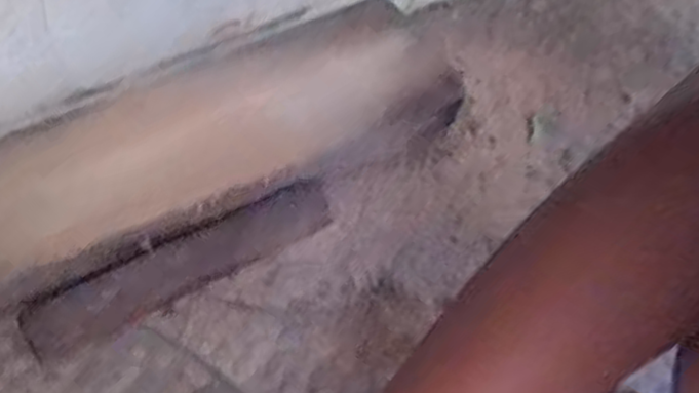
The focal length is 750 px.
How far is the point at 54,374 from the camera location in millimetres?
403

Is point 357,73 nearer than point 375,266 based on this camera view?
No

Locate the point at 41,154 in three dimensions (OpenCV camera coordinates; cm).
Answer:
(-18.9, -2.8, 44.2)

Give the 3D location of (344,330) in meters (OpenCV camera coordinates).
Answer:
(-0.004, 0.081, 0.456)

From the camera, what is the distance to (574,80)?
597 millimetres

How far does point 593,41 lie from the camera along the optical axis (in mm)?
621

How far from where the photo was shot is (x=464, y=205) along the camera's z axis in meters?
0.52

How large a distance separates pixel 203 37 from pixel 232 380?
216 mm

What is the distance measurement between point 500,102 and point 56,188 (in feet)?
1.03

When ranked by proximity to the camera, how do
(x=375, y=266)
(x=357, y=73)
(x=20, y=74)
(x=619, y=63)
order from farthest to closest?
(x=619, y=63), (x=357, y=73), (x=375, y=266), (x=20, y=74)

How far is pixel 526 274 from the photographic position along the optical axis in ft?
1.01

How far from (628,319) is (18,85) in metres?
0.33

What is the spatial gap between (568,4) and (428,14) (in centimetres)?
11.3

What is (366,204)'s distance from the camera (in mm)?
502

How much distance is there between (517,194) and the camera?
0.53m

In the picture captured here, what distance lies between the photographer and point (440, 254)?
495mm

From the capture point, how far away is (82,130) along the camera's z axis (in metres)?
0.46

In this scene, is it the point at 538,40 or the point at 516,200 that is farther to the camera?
the point at 538,40

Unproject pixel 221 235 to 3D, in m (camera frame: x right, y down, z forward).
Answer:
(-0.079, 0.024, 0.459)

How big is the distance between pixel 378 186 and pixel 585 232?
0.21 m

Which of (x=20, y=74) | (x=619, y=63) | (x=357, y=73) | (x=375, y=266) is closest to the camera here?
(x=20, y=74)

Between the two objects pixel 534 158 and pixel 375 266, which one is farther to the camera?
pixel 534 158

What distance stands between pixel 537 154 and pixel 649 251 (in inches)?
9.94
